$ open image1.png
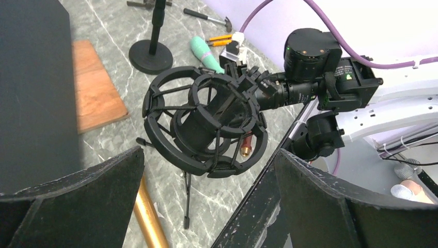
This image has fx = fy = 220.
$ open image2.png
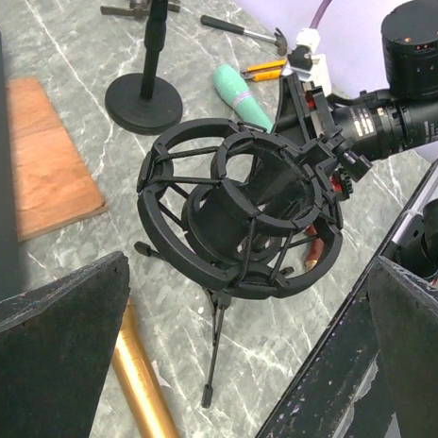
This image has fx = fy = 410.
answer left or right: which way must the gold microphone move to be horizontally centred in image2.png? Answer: right
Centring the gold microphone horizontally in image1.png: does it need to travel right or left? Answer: right
